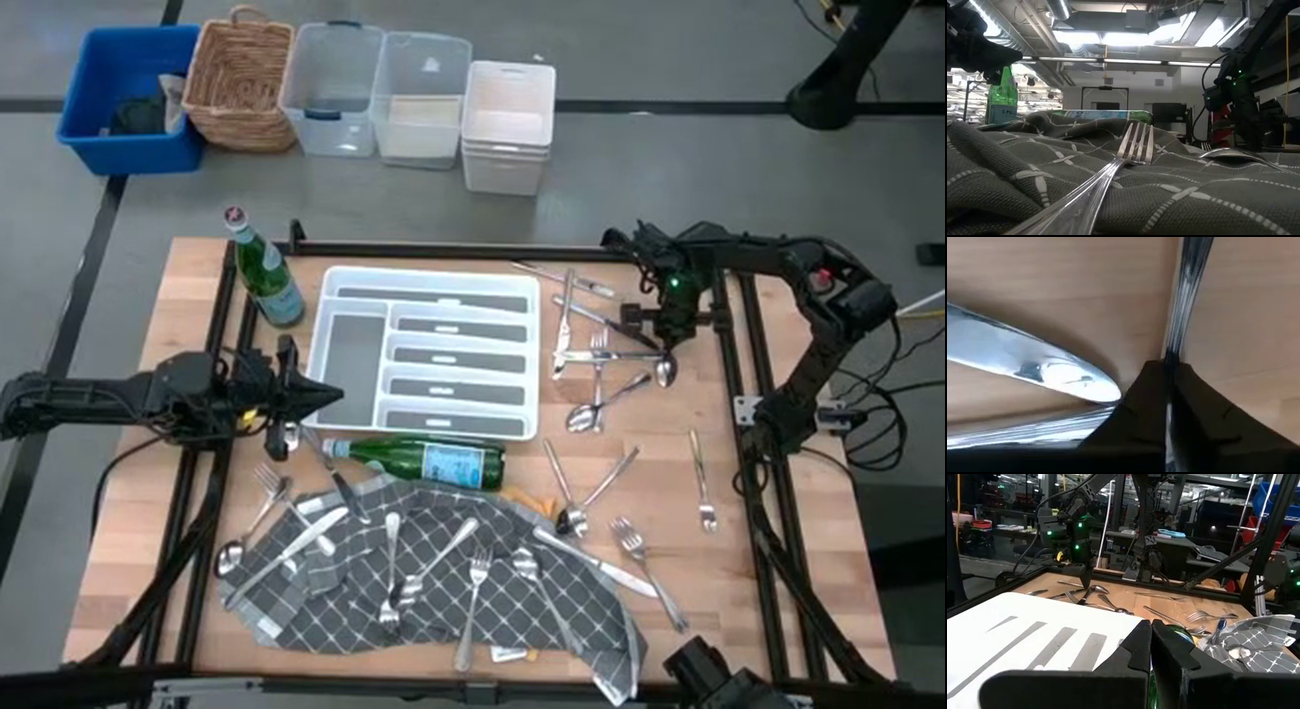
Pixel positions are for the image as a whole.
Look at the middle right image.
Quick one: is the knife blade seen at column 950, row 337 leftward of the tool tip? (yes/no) yes
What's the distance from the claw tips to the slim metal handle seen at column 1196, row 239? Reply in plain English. The gap between the jaw tips and the slim metal handle seen at column 1196, row 239 is about 0.046 metres.
